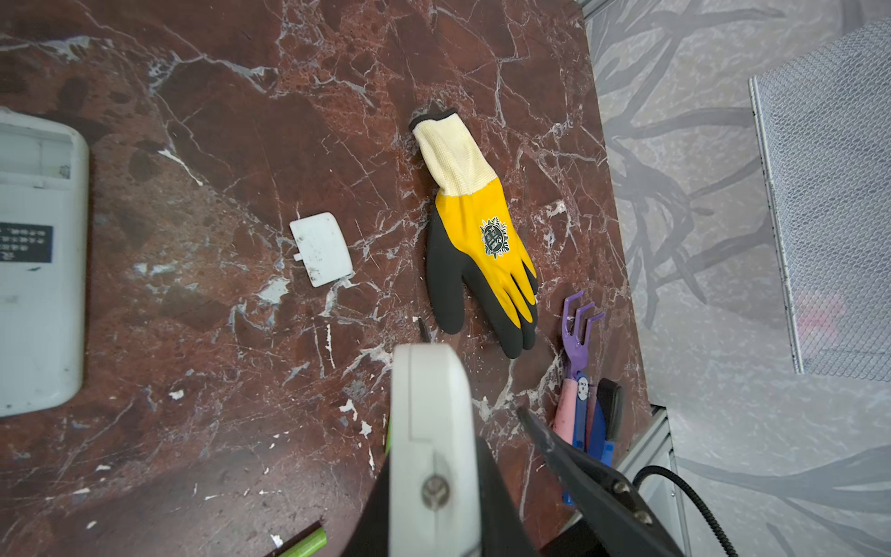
(1) If the robot picked up the loose cover @ x=320, y=249 and carried it to the remote, would that object end up farther from the camera or closer to it than where it started?
Solution: Closer.
(2) Is the loose cover @ x=320, y=249 thinner than 8 cm in width? Return a boolean.
Solution: True
(3) Image-space vertical direction needed to move the loose cover @ x=320, y=249 onto the remote: up or down?
Solution: Down.
